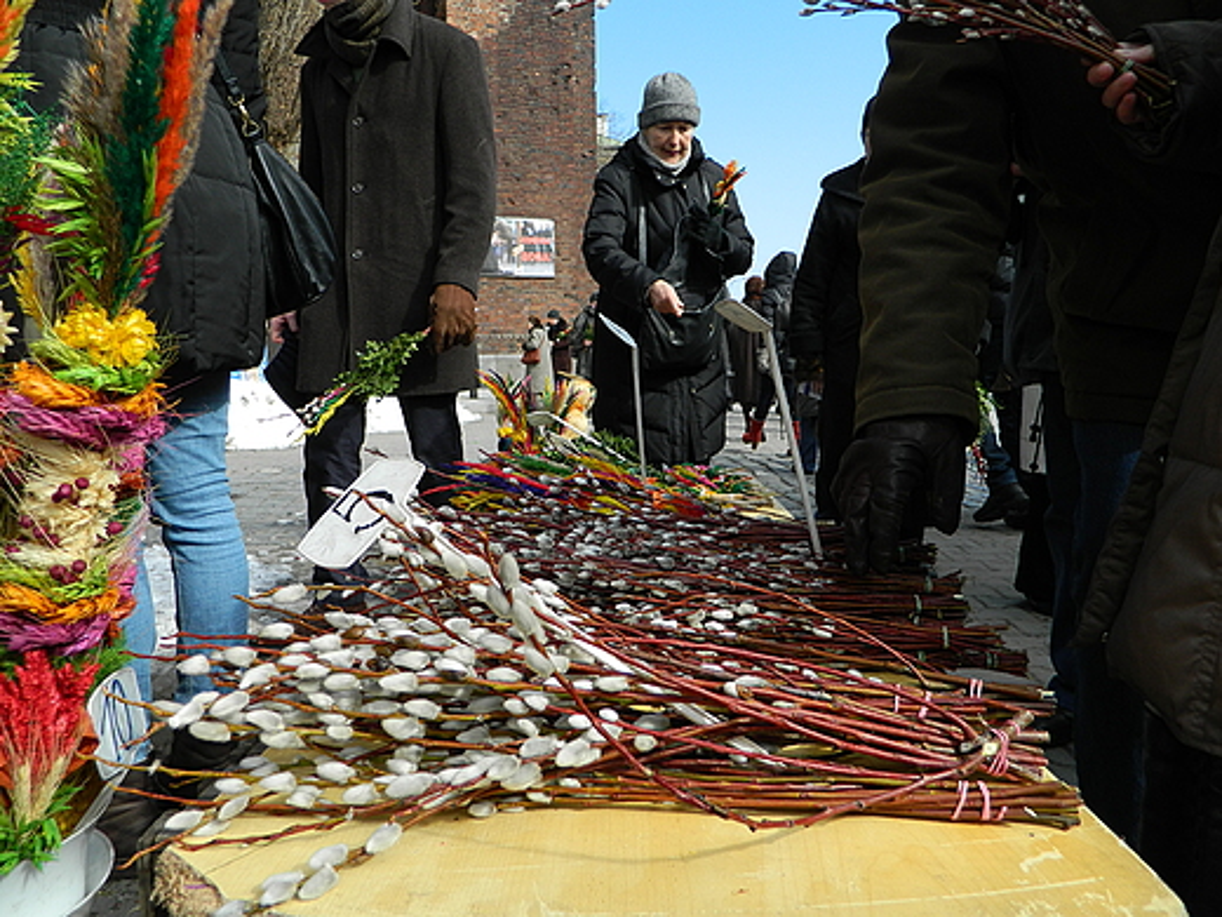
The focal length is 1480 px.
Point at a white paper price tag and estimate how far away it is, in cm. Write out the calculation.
Location: (358, 513)
Edge pixels: (309, 560), (417, 462)
Apparent size = √((417 − 309)² + (560 − 462)²) = 146 px
True size ≈ 11.0 cm
Distance from the camera = focal length × true size / apparent size = 1480 × 11.0 / 146 = 111.5 cm
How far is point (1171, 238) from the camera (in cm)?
118.0
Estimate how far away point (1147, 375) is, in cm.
121.6
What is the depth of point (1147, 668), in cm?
103.9
